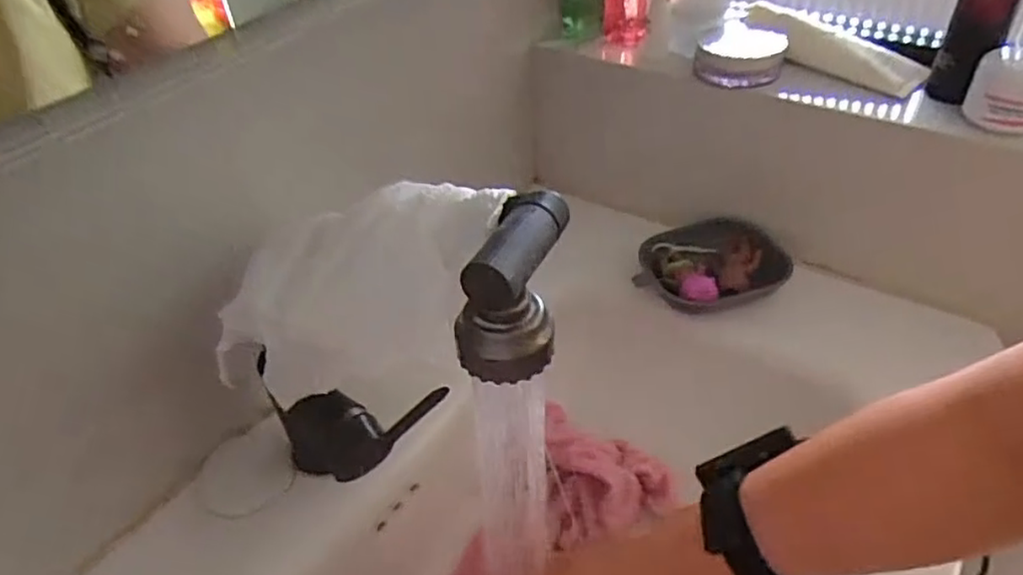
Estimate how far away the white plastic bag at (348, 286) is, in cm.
40.9
